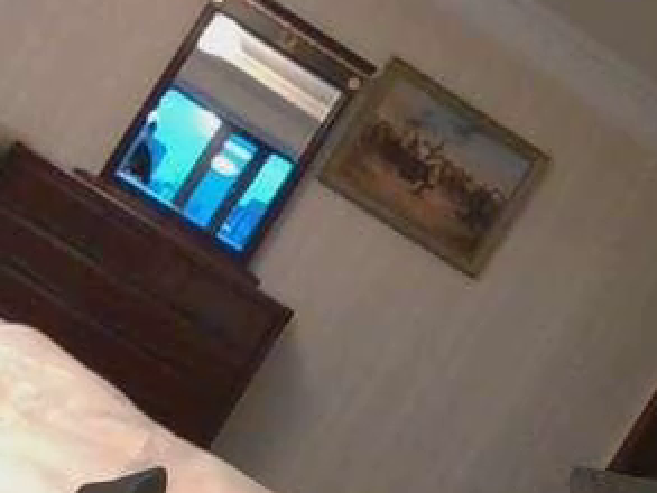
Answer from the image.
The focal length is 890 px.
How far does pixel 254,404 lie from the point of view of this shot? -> 3.69 m.
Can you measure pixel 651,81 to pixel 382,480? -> 2.05 m.
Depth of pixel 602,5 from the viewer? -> 3.45 m.
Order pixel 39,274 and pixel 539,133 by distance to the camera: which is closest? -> Pixel 39,274.
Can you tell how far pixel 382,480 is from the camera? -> 3.74 m.
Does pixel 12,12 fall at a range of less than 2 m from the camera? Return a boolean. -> False
